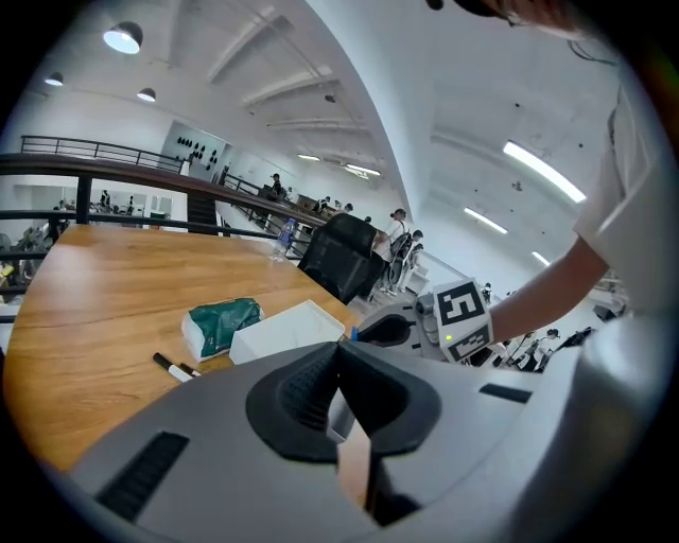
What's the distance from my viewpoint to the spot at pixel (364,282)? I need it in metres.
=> 0.88 metres.
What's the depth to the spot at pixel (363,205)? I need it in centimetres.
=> 523 centimetres.
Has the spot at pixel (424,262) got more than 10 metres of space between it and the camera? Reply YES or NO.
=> NO.
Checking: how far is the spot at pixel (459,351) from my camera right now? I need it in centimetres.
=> 15 centimetres.
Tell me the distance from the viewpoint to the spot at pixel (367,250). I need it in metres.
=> 0.87 metres.
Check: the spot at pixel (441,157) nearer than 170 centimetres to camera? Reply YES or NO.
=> NO.
